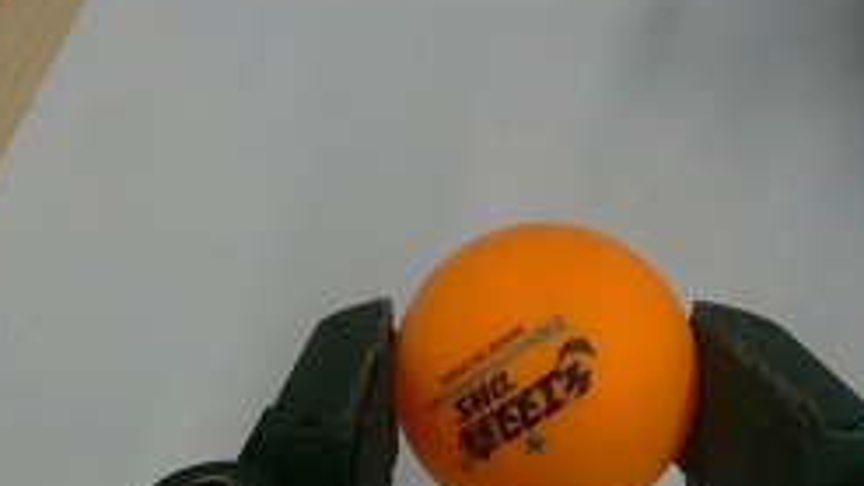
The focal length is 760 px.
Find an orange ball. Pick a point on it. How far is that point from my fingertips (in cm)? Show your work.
Where the fingertips would meet: pixel (540, 365), depth ≈ 11.4 cm
Orange ball: pixel (543, 358), depth ≈ 7.7 cm
Forward = object depth − fingertip depth = 7.7 − 11.4 = -3.7 cm
Right of the fingertips ≈ -0.3 cm
Down from the fingertips ≈ -0.3 cm
Distance = √(forward² + right² + down²) = √((-3.7)² + (-0.3)² + (-0.3)²) = 3.7 cm
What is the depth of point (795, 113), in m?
0.29
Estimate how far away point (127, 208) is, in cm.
32.2
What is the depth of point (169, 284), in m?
0.30
